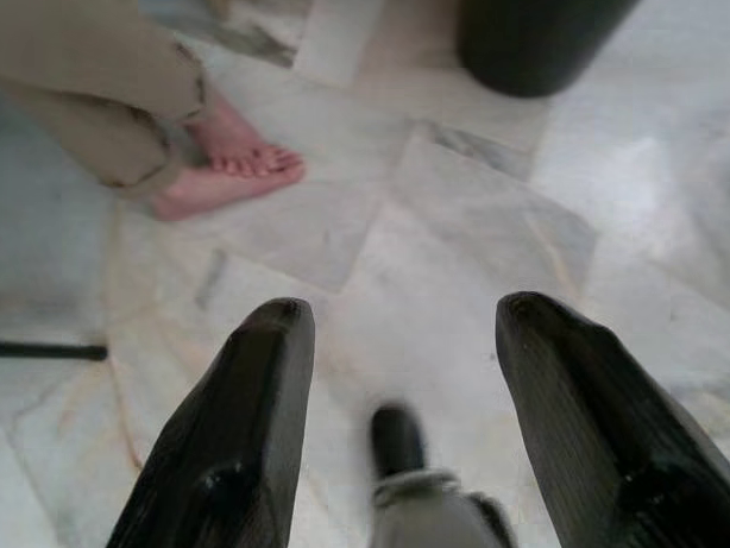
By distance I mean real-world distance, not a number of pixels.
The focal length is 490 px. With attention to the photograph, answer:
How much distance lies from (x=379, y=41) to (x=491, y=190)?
1.121 feet

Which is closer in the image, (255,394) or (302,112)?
(255,394)

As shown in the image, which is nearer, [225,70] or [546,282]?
[546,282]

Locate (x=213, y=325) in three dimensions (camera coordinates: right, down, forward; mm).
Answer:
(-223, 75, 710)

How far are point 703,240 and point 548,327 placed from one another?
0.776 metres

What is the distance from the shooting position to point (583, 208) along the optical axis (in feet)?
2.347

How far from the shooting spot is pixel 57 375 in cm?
72.5

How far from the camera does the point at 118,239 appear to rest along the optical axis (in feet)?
2.608

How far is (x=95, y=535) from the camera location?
0.656 meters

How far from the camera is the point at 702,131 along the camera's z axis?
0.766 meters

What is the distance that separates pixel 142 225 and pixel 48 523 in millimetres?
446

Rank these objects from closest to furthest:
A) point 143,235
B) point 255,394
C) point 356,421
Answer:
point 255,394 < point 356,421 < point 143,235

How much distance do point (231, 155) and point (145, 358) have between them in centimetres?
33.1

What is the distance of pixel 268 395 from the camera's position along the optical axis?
0.212 feet

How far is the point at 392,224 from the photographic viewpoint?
730 mm

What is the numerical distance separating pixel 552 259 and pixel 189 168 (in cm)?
56.2

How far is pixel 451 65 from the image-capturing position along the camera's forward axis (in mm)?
820

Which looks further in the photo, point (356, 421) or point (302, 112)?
point (302, 112)

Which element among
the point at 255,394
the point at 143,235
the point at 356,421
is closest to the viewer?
the point at 255,394

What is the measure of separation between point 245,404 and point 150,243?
2.581 ft

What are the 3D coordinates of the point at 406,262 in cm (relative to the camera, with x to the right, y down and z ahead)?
(6.0, -1.7, 70.8)

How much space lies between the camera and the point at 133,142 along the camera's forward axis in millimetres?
623

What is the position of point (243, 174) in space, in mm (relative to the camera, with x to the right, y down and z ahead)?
(-187, -154, 745)
